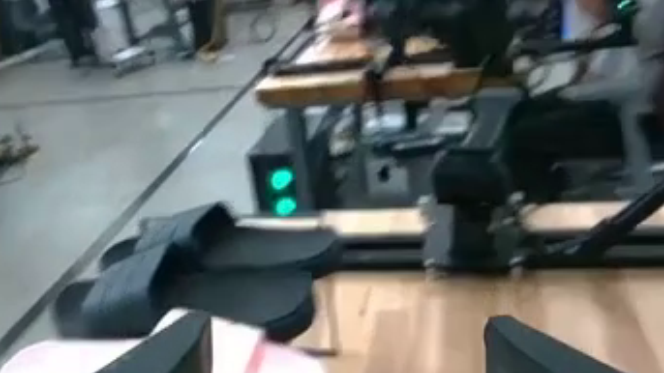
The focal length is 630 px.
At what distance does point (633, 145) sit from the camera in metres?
2.060

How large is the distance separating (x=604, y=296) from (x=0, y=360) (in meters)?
2.202

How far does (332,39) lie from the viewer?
2.275m

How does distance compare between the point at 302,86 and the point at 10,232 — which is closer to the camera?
the point at 302,86

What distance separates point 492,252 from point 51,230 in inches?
115.72

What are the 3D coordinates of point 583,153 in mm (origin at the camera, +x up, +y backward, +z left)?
(101, -2065, -803)

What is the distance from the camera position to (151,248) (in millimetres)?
549

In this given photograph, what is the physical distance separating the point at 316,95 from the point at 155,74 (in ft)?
14.845

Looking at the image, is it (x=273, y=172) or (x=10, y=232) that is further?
(x=10, y=232)

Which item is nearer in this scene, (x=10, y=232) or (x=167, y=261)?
(x=167, y=261)

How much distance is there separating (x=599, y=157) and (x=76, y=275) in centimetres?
219.3

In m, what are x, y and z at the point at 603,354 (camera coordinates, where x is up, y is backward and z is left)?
(-0.179, -0.663, -0.285)

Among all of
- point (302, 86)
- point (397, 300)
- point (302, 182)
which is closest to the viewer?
point (397, 300)

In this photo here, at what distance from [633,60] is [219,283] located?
189.6 centimetres

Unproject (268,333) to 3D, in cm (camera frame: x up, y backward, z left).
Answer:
(-11.3, -47.4, 5.0)

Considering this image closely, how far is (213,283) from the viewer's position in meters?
0.543

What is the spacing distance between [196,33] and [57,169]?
101.46 inches

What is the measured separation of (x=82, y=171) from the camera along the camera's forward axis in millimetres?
3999

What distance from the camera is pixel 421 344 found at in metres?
0.712

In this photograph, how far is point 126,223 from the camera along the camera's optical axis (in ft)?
10.529

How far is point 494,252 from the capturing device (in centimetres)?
82.5

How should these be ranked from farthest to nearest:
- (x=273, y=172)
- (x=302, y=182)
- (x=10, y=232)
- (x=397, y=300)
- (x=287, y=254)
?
(x=10, y=232), (x=273, y=172), (x=302, y=182), (x=397, y=300), (x=287, y=254)

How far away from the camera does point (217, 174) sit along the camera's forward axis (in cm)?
365.0
